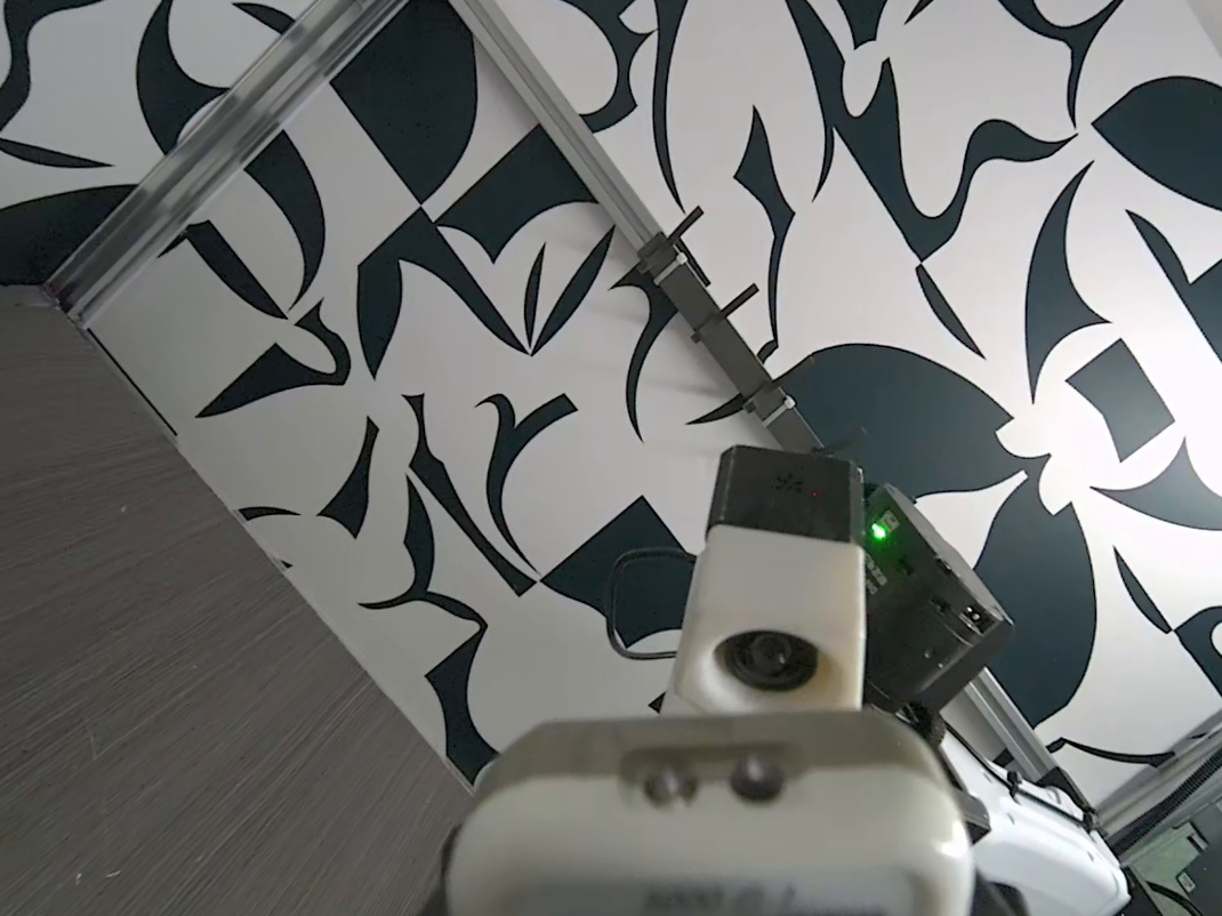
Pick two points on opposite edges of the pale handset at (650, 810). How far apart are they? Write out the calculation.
Physical size ≈ 4.8 cm
Edges: (474, 810), (958, 810)
Apparent size = 958 − 474 = 484 px
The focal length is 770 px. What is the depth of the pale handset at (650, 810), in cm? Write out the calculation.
Depth = focal length × physical size ÷ apparent size = 770 × 4.8 ÷ 484 = 7.6 cm
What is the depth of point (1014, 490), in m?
0.734
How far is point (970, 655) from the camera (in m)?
0.244
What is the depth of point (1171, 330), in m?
0.704
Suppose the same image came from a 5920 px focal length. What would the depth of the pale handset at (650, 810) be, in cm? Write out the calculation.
Depth = focal length × physical size ÷ apparent size = 5920 × 4.8 ÷ 484 = 58.7 cm
